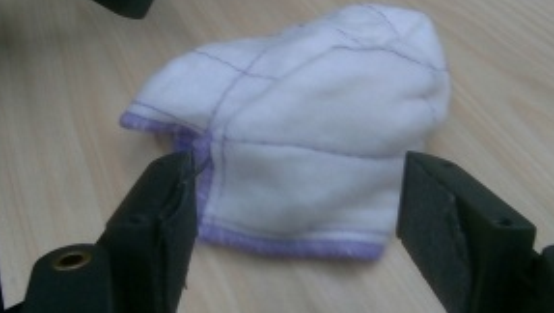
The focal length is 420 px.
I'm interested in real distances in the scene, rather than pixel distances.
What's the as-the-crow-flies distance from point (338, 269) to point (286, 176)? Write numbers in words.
Four centimetres.
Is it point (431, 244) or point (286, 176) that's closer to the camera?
Point (431, 244).
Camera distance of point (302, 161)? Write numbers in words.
Sixteen centimetres.
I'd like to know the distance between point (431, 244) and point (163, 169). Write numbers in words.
Six centimetres.
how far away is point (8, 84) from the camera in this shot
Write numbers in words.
Twenty-one centimetres.
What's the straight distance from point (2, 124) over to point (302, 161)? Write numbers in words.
Fifteen centimetres.
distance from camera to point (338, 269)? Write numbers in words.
Sixteen centimetres.
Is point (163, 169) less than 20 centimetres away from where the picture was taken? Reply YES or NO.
YES.
